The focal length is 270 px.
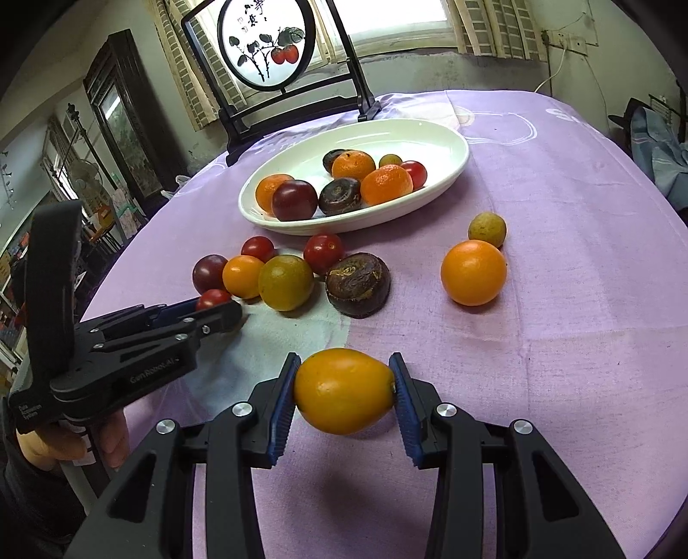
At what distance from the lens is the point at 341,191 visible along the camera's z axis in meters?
0.218

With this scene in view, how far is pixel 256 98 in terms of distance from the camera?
38.84 inches

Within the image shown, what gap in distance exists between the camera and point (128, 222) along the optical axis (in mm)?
1405

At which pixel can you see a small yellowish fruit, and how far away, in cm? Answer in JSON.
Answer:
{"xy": [486, 229], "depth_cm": 15.5}

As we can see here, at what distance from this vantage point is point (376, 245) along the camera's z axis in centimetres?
20.2

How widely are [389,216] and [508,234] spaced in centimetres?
9.2

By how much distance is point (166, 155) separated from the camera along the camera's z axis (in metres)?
1.199

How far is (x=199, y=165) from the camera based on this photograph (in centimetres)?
136.5

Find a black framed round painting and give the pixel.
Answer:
(266, 47)

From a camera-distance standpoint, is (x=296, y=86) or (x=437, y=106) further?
(x=296, y=86)

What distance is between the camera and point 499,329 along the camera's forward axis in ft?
0.422

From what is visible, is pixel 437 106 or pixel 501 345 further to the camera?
pixel 437 106

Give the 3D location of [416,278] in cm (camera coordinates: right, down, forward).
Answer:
(4.7, -1.0, 17.1)

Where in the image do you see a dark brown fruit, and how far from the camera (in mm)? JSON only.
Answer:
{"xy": [358, 284], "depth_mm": 154}

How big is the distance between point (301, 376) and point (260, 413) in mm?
27

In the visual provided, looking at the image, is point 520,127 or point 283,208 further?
point 520,127

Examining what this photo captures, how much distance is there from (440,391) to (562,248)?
5.36 inches

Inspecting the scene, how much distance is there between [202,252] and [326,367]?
26.4 cm

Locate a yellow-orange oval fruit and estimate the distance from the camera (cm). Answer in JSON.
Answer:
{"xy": [344, 391], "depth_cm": 9.4}

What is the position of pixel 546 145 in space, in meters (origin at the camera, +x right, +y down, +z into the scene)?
(0.254, -0.187, 0.222)

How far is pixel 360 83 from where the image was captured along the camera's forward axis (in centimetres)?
39.2
